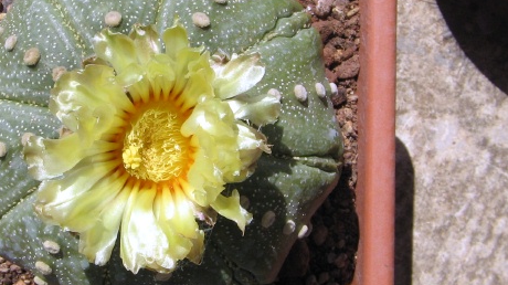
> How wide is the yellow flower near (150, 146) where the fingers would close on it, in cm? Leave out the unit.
5.2
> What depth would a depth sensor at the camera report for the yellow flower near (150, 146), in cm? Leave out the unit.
22.5
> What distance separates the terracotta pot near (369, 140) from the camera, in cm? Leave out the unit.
29.6
